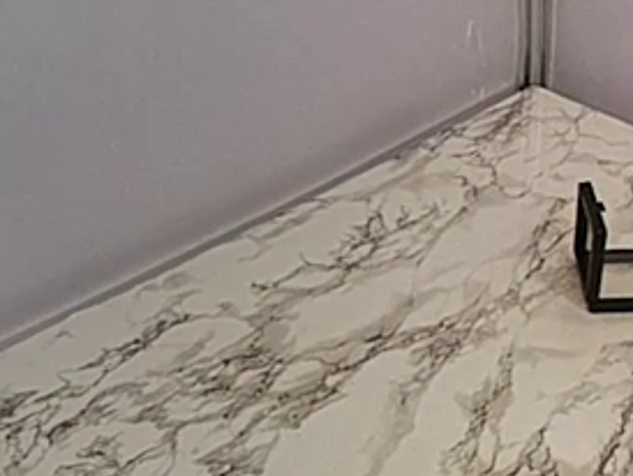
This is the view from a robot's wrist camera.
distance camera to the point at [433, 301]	63.0 centimetres
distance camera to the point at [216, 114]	69.1 centimetres
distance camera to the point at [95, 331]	63.2 centimetres
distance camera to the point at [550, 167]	77.0 centimetres
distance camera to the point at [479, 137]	83.4 centimetres
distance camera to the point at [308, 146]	77.7 centimetres
